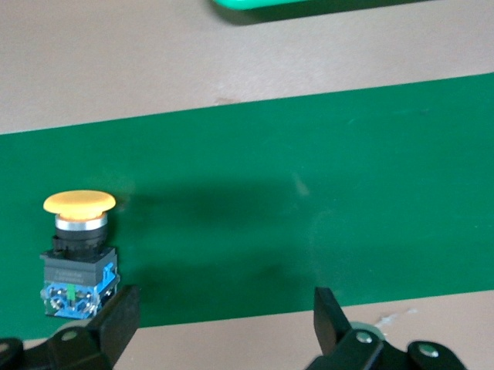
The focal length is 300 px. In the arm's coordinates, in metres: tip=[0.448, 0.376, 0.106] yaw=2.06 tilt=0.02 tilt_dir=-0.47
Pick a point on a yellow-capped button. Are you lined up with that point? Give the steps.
Yellow-capped button: pixel (78, 206)
Going straight down, the gripper lands at: (233, 264)
Error right in the image ≈ -0.094 m
Error up in the image ≈ 0.047 m
Image right, in the arm's axes = (cos(yaw), sin(yaw)) = (cos(2.06), sin(2.06)) = (-0.470, 0.883)
Image up, in the arm's axes = (-sin(yaw), cos(yaw)) = (-0.883, -0.470)
Move = error right × image right + error up × image up = -0.094 × (-0.470, 0.883) + 0.047 × (-0.883, -0.470) = (0.003, -0.105) m
New position = tip + move = (0.448, 0.376) + (0.003, -0.105) = (0.451, 0.271) m
Distance to move = √(0.003² + (-0.105)²) = 0.105 m
Lined up (within 0.02 m)? 0.105 ≥ 0.02, so no
